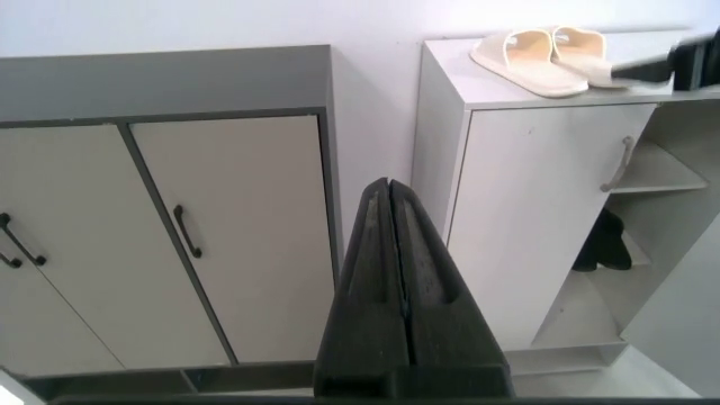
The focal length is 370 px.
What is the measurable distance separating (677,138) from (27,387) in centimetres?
152.8

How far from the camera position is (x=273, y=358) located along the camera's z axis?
831 millimetres

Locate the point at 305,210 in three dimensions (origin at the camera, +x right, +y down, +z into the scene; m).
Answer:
(-0.084, 0.004, 0.561)

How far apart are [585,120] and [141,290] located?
76.7cm

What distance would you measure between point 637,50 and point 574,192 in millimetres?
272

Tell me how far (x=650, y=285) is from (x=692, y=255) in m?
0.120

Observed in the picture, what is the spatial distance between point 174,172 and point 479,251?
1.644 feet

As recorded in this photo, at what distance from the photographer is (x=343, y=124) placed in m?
0.772

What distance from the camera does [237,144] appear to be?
1.585 feet

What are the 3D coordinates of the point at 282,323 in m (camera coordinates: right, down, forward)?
(-0.159, 0.236, 0.746)

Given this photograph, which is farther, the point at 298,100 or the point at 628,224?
the point at 628,224

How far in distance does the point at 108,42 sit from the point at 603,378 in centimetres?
134.3

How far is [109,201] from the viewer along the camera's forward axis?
52.7 cm

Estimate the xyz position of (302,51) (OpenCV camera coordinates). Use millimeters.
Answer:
(-102, -276, 636)

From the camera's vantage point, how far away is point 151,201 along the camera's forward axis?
0.531 meters

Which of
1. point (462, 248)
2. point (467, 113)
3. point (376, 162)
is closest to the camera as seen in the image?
point (467, 113)

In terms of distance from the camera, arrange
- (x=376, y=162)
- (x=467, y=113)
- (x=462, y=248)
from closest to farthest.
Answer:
1. (x=467, y=113)
2. (x=462, y=248)
3. (x=376, y=162)

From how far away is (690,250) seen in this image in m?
0.685

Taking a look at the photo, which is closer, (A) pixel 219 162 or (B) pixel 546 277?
(A) pixel 219 162

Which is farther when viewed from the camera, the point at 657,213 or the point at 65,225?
the point at 657,213

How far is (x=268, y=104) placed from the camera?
46.9cm

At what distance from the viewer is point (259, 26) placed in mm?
641

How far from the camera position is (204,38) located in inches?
25.45
